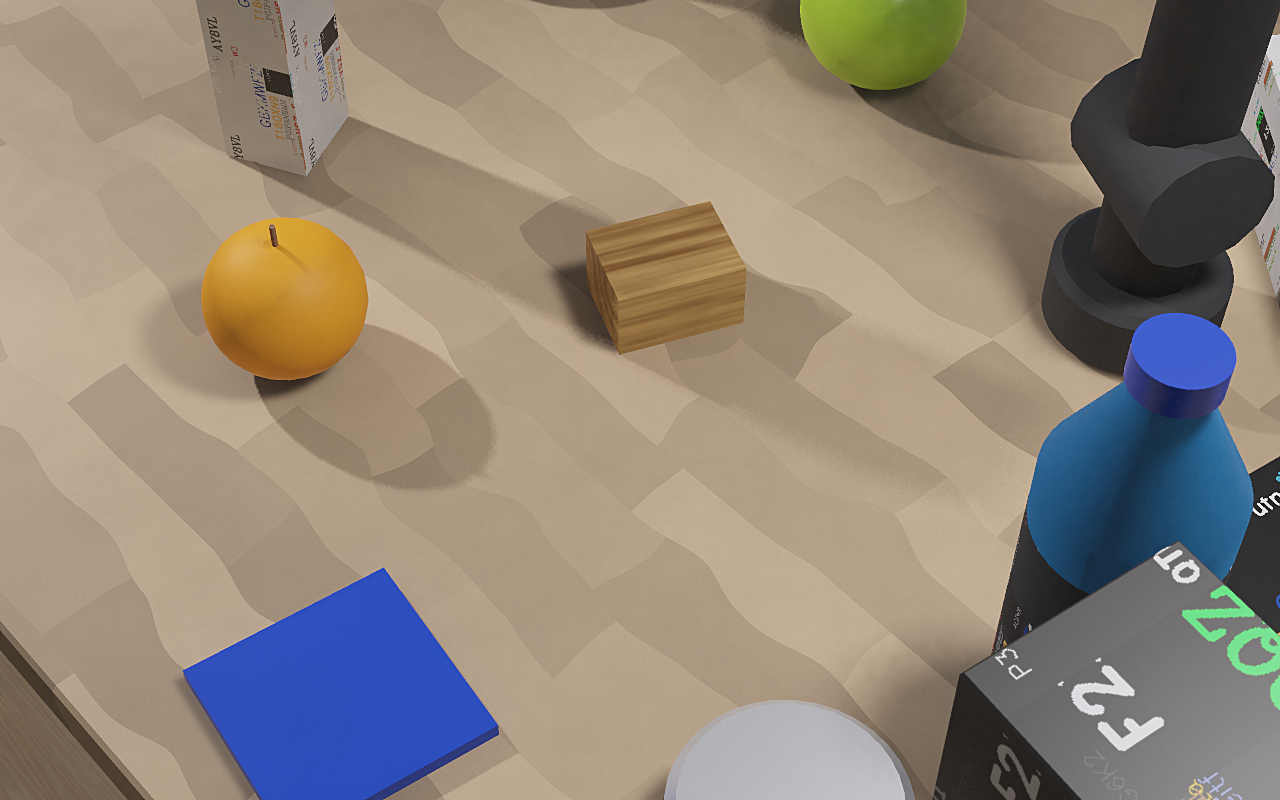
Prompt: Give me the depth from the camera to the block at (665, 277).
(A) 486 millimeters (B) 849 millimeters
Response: (B) 849 millimeters

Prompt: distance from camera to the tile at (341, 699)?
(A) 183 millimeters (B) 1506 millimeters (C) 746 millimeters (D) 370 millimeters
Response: (C) 746 millimeters

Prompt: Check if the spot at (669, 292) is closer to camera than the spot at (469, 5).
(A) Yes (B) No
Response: (A) Yes

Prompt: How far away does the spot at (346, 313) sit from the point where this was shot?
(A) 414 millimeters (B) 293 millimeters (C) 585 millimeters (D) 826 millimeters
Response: (D) 826 millimeters

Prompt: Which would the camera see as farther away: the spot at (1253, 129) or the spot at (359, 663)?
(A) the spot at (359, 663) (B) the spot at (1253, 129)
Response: (B) the spot at (1253, 129)

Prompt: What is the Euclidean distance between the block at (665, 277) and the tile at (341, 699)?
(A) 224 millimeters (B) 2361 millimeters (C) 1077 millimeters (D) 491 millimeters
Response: (A) 224 millimeters

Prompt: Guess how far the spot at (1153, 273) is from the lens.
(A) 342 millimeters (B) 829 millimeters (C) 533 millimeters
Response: (B) 829 millimeters

